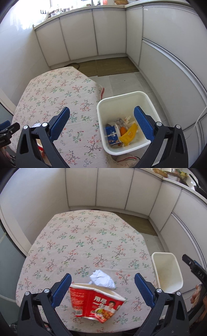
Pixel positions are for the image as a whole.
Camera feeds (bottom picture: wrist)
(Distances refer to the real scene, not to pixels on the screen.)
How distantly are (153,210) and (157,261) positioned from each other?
2.919 ft

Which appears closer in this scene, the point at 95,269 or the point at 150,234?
the point at 95,269

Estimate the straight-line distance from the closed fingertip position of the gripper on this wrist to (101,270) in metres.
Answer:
0.152

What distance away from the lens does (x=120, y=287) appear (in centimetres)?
24.8

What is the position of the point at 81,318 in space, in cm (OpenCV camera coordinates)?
(-6.8, 20.6, 17.6)

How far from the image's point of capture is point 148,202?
80.2 cm

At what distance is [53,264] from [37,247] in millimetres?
153

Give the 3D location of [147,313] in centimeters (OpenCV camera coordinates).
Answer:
(15.9, 21.8, 19.0)

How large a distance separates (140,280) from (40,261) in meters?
0.370

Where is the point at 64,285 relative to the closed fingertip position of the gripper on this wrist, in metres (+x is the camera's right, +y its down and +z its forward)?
(-0.048, 0.006, -0.047)

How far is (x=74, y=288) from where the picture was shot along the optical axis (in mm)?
171

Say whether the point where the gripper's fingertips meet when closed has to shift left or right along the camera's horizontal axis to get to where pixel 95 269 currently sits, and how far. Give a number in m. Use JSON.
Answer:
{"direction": "left", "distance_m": 0.029}

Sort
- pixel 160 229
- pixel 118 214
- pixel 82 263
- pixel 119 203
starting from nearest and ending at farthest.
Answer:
1. pixel 82 263
2. pixel 160 229
3. pixel 119 203
4. pixel 118 214

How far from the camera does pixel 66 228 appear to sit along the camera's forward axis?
1.252 feet

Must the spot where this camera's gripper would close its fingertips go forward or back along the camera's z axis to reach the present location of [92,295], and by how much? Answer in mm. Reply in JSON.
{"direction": "forward", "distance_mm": 51}

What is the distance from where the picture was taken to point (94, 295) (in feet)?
0.599

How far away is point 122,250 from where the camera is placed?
0.336 meters

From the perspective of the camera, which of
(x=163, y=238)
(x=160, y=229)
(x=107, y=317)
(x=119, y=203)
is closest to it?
(x=107, y=317)

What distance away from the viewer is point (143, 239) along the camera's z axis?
396 millimetres

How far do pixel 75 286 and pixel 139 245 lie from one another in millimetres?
334

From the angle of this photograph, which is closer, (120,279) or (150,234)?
(120,279)

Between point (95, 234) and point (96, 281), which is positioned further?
point (95, 234)

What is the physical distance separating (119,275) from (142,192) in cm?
103.7

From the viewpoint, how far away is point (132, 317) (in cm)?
18.6

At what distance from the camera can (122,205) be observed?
91.4cm

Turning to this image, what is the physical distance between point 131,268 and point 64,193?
1072mm

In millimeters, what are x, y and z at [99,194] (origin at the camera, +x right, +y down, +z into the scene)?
(-47, -717, 803)
